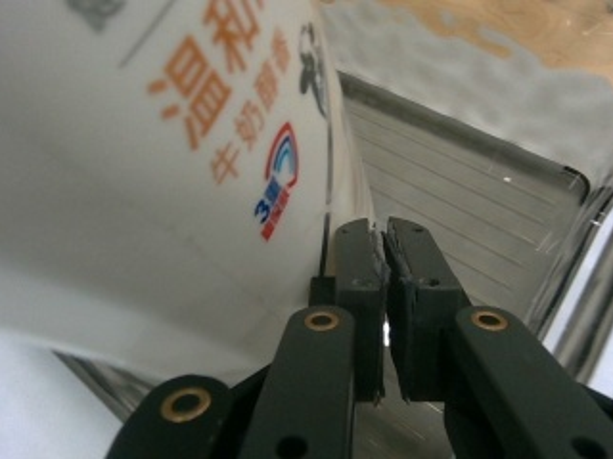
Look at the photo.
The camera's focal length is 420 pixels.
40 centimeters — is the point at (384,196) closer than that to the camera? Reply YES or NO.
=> YES
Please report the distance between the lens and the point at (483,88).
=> 16.0 centimeters.
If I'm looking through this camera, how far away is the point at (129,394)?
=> Close to 15.5 centimeters.
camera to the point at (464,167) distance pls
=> The depth is 17.1 centimeters.
